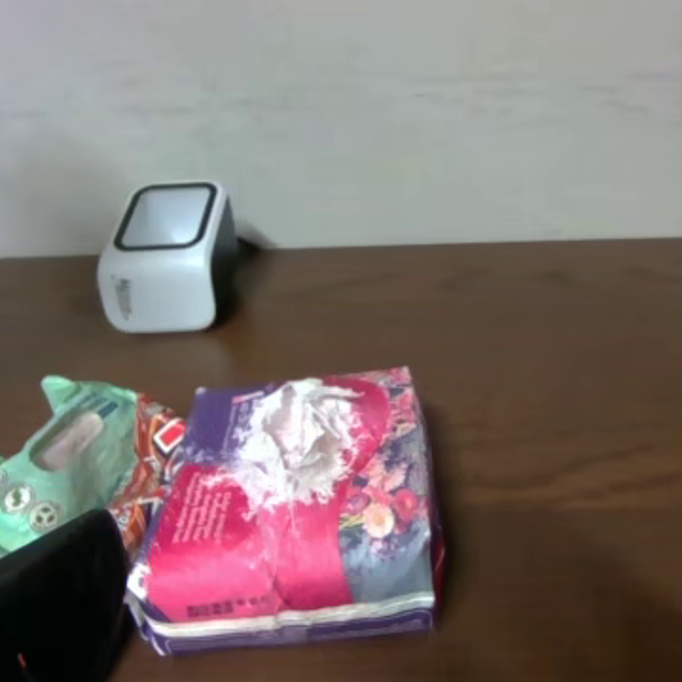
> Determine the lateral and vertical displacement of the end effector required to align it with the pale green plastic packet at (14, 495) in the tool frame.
0.191 metres left, then 0.113 metres down.
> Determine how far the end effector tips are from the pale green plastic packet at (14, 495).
0.271 metres.
